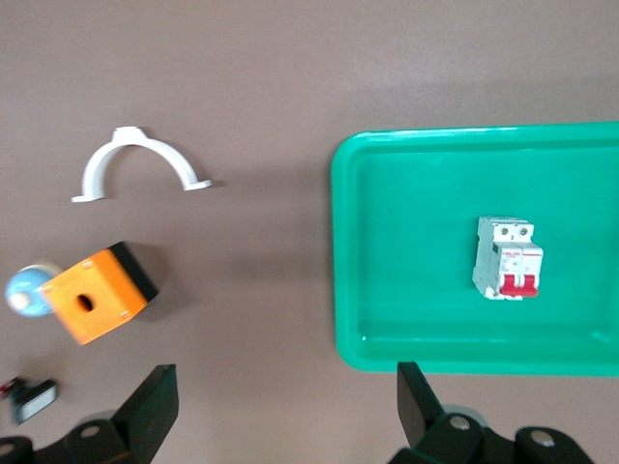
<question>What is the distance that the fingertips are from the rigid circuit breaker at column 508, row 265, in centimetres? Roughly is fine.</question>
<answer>26 centimetres</answer>
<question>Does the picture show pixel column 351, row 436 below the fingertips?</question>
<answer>Yes</answer>
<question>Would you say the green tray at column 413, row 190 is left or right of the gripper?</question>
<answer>Right</answer>
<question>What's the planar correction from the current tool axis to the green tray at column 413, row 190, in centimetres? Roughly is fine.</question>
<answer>Right 12 centimetres, then up 8 centimetres</answer>
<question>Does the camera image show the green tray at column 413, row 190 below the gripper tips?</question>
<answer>No</answer>
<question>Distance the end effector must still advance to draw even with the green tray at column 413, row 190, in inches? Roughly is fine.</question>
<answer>9 inches</answer>
